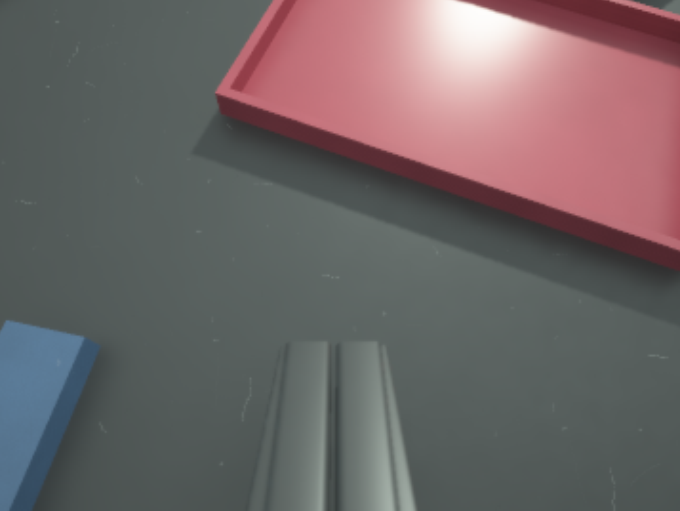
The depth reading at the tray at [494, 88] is 28.5 cm.
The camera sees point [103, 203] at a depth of 25.0 cm.
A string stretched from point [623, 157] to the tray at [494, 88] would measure 8.2 cm.
